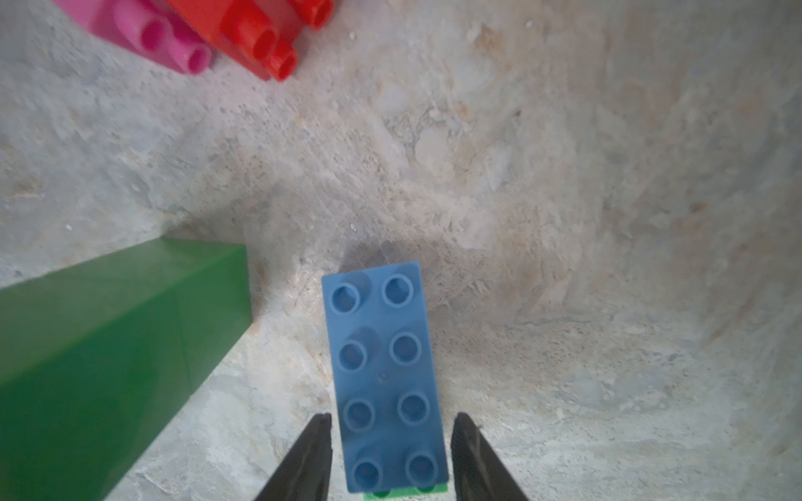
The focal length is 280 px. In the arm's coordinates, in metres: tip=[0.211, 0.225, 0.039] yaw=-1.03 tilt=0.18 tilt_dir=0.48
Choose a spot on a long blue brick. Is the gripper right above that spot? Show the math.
Long blue brick: at (384, 373)
Where the gripper would land: (392, 424)
Gap right in the picture ≈ -0.003 m
Gap up in the picture ≈ 0.023 m
Picture right, in the arm's axes = (cos(yaw), sin(yaw)) = (cos(-1.03), sin(-1.03)) = (0.515, -0.857)
Picture up, in the arm's axes = (-sin(yaw), cos(yaw)) = (0.857, 0.515)
Move = gap right × picture right + gap up × picture up = -0.003 × (0.515, -0.857) + 0.023 × (0.857, 0.515) = (0.018, 0.014) m
New position = tip + move = (0.211, 0.225) + (0.018, 0.014) = (0.229, 0.239) m
Distance to move = √(0.018² + 0.014²) = 0.023 m
Lined up (within 0.02 m)? 0.023 ≥ 0.02, so no
